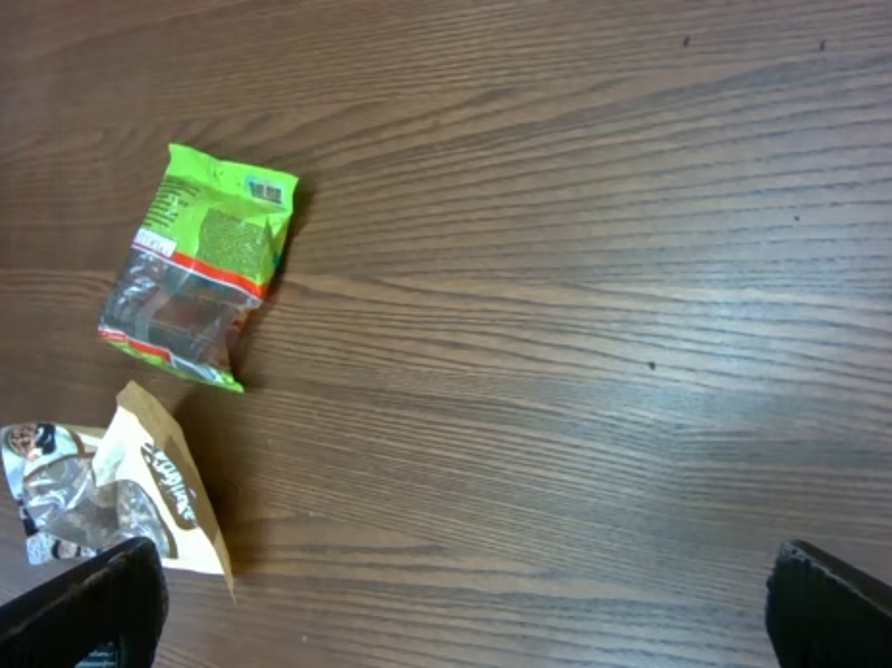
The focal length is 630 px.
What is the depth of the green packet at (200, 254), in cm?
45.3
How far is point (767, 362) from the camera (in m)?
0.318
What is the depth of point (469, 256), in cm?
39.0
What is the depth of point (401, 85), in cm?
41.8
